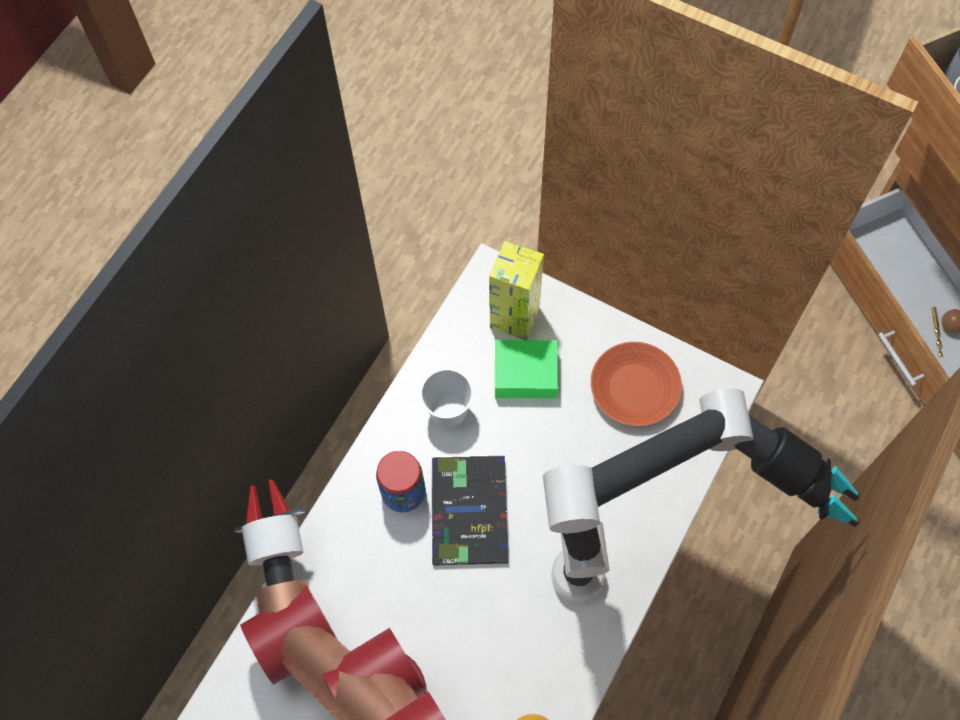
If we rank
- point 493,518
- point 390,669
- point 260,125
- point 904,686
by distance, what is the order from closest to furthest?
point 390,669 < point 260,125 < point 493,518 < point 904,686

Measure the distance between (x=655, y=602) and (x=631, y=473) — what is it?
1.12m

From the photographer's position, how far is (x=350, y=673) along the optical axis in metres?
1.57

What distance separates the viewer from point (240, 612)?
2.50 metres

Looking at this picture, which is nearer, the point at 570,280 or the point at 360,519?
the point at 360,519

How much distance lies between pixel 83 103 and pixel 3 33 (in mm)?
245

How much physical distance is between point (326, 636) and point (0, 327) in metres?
1.52

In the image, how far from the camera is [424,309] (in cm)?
277.7

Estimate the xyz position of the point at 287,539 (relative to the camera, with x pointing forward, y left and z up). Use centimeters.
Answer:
(170.9, 27.9, -26.0)

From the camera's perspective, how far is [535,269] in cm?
181.8

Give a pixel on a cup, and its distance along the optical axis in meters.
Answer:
(446,396), 1.935 meters

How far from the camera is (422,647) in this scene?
1.78 metres

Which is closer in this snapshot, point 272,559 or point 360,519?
point 272,559

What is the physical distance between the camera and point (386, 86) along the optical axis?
3.03 m

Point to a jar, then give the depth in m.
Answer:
(400, 481), 1.771 m

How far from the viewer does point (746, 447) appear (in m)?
1.57

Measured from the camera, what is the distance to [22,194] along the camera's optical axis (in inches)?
114.86

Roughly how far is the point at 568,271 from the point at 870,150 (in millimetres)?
916

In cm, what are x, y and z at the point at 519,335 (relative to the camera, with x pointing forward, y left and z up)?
(196.9, -6.6, 4.1)
